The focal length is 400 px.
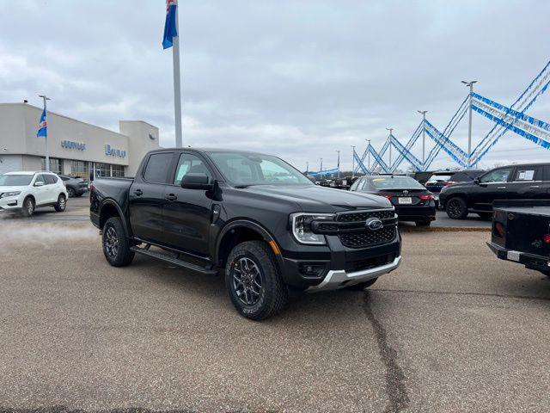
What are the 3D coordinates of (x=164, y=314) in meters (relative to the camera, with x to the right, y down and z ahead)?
(-1.18, 1.15, 4.23)

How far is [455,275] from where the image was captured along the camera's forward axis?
5.84 metres

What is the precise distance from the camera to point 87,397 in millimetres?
2717

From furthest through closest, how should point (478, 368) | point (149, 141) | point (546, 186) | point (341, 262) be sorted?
1. point (149, 141)
2. point (546, 186)
3. point (341, 262)
4. point (478, 368)

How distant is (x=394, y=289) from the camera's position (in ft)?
16.8

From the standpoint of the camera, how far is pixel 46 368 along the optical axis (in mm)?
3072

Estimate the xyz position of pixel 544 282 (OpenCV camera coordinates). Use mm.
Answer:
(3700, 1045, 5449)

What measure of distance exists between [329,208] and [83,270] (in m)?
4.28

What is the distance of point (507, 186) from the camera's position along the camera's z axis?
1104 cm

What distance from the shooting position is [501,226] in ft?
16.0

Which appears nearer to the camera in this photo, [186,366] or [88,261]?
[186,366]

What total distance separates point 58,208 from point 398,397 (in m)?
16.3

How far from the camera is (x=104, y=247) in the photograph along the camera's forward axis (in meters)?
6.48

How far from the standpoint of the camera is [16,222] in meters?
12.2

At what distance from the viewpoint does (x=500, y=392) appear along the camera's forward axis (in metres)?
2.77

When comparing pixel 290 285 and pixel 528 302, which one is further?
pixel 528 302

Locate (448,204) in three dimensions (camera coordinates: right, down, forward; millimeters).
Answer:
(5588, -69, 12805)

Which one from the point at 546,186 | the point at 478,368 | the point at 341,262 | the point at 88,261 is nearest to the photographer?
the point at 478,368

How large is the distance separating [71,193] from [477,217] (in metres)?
23.8

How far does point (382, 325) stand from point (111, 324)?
269cm

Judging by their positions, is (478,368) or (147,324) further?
(147,324)

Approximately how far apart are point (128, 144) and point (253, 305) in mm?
55765

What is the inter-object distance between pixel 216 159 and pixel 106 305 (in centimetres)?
211
